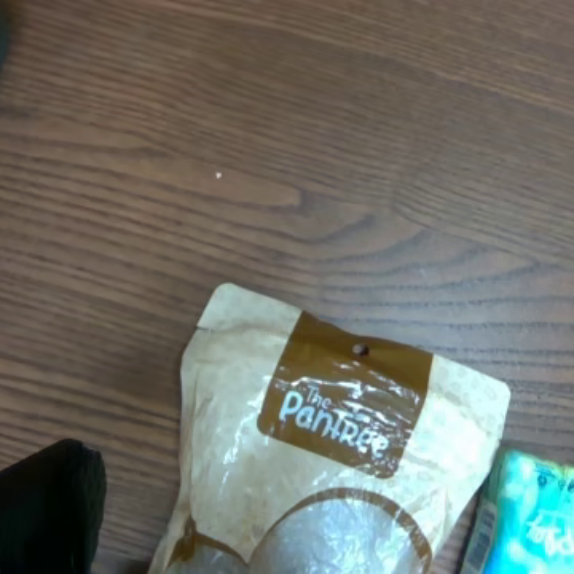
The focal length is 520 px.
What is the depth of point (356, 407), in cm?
23.2
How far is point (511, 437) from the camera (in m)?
0.26
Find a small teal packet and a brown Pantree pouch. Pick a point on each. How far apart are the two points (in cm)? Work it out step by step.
Small teal packet: pixel (538, 536), depth ≈ 22.9 cm
Brown Pantree pouch: pixel (342, 428), depth ≈ 23.0 cm
Difference in the image plane ≈ 10.0 cm
Depth difference = 23.0 - 22.9 = 0.1 cm
Straight-line distance = √(difference in the image plane² + depth difference²) = √(10.0² + 0.1²) = 10.0 cm
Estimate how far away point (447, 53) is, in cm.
29.5
